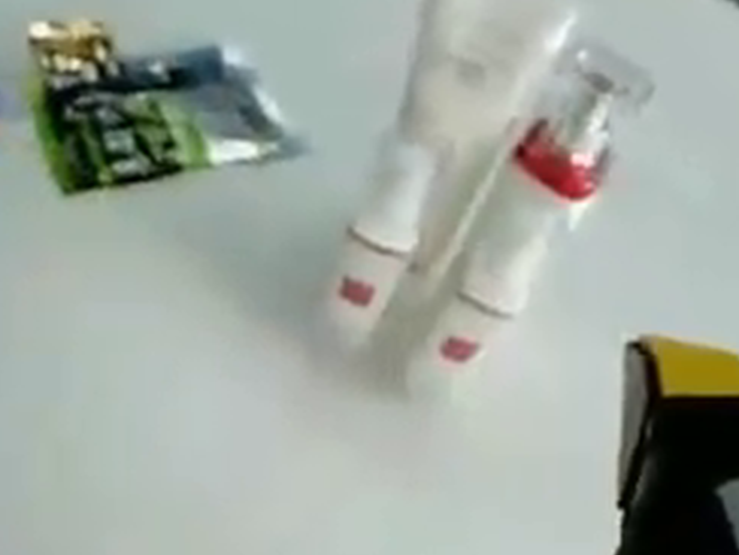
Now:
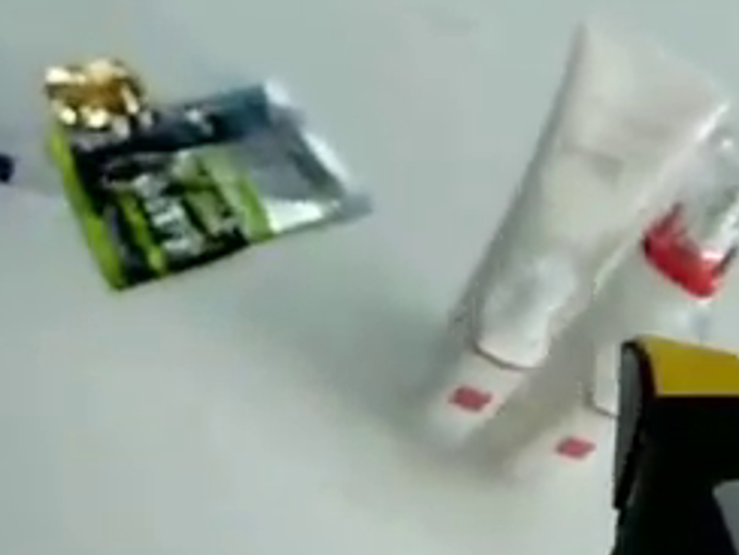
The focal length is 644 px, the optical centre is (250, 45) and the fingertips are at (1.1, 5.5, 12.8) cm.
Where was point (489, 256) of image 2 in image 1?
[385, 170]
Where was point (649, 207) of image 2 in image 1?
[518, 116]
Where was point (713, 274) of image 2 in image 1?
[586, 178]
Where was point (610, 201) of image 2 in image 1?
[477, 105]
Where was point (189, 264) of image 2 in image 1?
[133, 180]
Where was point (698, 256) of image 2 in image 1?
[568, 160]
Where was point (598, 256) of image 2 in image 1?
[476, 166]
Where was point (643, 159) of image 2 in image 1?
[503, 65]
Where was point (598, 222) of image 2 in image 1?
[469, 128]
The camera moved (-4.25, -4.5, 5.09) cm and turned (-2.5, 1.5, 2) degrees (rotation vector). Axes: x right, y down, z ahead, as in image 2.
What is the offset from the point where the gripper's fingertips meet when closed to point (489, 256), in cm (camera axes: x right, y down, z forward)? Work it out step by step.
In image 1: (385, 170)
Lens distortion: too large to triangulate
Depth: about 24.7 cm
Right of the camera: about 10.0 cm
Down from the camera: about 8.9 cm
Offset = (right, down, depth) - fingertips = (10.0, 8.9, 24.7) - (1.1, 5.5, 12.8) = (8.9, 3.4, 11.9) cm
Is that point where the fingertips would close? no
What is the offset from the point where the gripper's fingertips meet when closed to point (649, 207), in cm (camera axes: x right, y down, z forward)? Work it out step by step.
In image 1: (518, 116)
Lens distortion: too large to triangulate
Depth: about 19.6 cm
Right of the camera: about 14.5 cm
Down from the camera: about 5.9 cm
Offset = (right, down, depth) - fingertips = (14.5, 5.9, 19.6) - (1.1, 5.5, 12.8) = (13.4, 0.4, 6.8) cm
Is that point where the fingertips would close? no
